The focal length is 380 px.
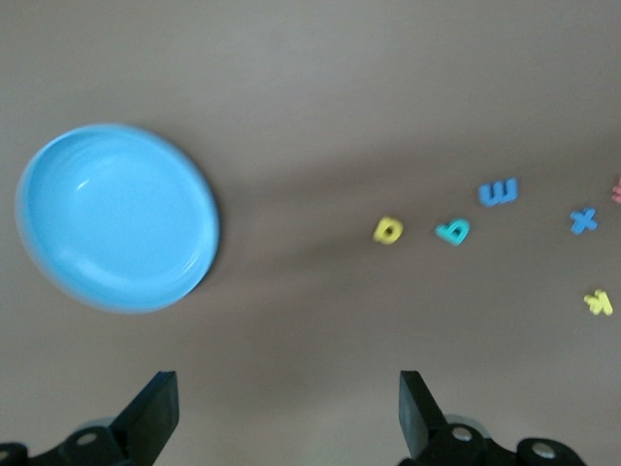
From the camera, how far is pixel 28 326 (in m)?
0.449

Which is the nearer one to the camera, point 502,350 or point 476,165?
point 476,165

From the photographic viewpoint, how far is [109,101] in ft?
1.212

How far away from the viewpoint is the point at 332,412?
49.6 cm

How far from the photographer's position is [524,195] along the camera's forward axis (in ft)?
1.331

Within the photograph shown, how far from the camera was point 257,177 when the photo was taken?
0.395 m

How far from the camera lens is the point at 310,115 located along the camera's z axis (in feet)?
1.234

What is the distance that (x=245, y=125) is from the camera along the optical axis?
37.8 cm

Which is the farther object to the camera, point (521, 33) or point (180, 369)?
point (180, 369)

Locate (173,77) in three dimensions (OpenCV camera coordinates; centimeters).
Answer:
(-13.6, -15.6, 36.3)

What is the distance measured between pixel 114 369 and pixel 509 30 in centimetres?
58.1

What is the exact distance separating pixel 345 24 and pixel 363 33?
0.060 ft

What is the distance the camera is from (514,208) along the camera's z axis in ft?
1.346

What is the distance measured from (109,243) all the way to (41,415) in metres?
0.277

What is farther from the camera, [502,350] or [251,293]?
[502,350]

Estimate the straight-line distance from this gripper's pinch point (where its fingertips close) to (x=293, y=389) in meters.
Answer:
0.346

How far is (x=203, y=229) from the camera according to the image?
398 millimetres

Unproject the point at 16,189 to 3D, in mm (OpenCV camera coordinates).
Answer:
(-316, -50, 397)

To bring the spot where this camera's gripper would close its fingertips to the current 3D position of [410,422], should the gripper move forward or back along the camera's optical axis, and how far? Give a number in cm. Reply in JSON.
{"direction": "back", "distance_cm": 3.2}

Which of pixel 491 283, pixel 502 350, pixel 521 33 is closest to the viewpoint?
pixel 521 33

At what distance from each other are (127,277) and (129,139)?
6.07 inches

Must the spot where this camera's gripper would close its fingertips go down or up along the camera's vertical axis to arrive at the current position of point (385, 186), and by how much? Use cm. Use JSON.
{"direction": "up", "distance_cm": 11.6}

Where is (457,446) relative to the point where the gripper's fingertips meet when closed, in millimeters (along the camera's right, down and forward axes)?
(49, -7, -65)

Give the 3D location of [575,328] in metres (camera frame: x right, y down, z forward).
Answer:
(0.324, 0.113, 0.461)

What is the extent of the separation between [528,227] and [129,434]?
1.412 feet

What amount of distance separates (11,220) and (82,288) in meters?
0.106

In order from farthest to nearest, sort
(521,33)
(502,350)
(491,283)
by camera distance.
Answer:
(502,350)
(491,283)
(521,33)
